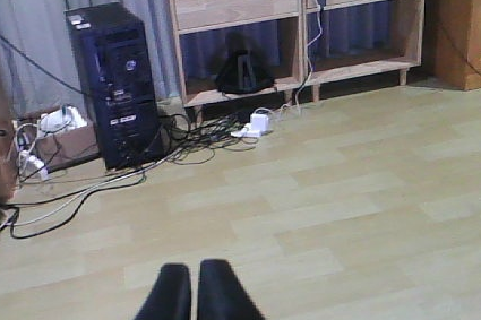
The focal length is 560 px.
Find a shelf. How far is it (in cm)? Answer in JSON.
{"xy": [235, 8], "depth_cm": 244.1}
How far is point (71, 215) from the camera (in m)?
2.023
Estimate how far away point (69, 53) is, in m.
2.777
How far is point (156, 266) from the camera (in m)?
1.684
